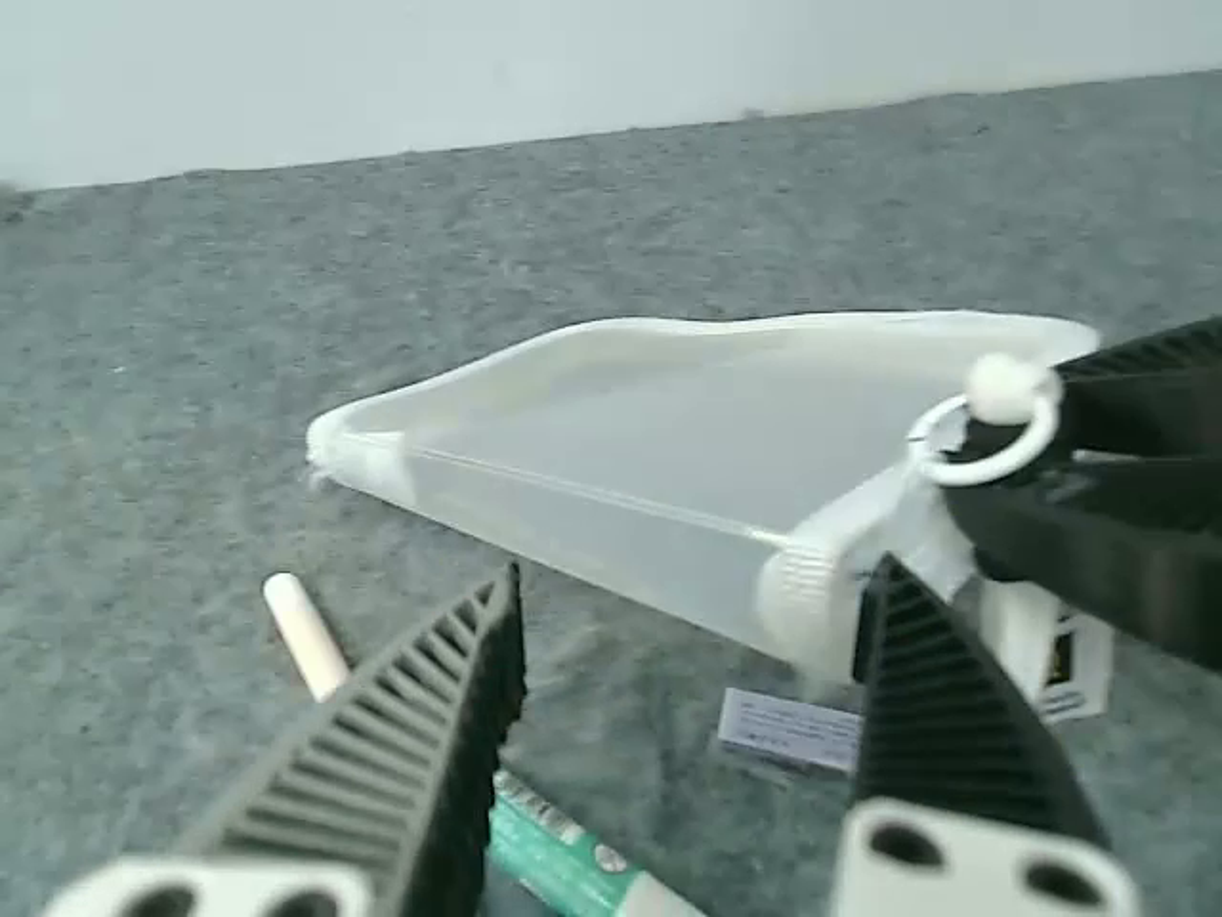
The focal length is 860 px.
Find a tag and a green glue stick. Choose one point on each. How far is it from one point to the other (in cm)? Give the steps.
Tag: pixel (791, 730), depth ≈ 25.2 cm
Green glue stick: pixel (558, 860), depth ≈ 21.3 cm
Gap across the image ≈ 6.9 cm
Depth gap = 25.2 - 21.3 = 3.9 cm
Total distance = √(gap across the image² + depth gap²) = √(6.9² + 3.9²) = 7.9 cm
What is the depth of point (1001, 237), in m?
0.415
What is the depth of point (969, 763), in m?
0.082
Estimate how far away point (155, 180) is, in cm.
43.4
